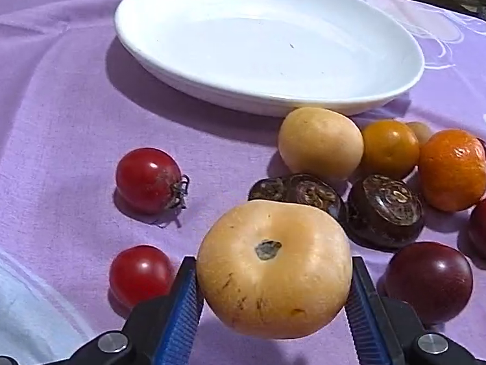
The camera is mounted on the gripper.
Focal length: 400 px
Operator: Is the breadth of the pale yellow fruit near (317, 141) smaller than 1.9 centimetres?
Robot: no
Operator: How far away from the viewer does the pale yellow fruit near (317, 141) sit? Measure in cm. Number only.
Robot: 20
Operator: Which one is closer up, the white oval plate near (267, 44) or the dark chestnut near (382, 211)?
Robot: dark chestnut
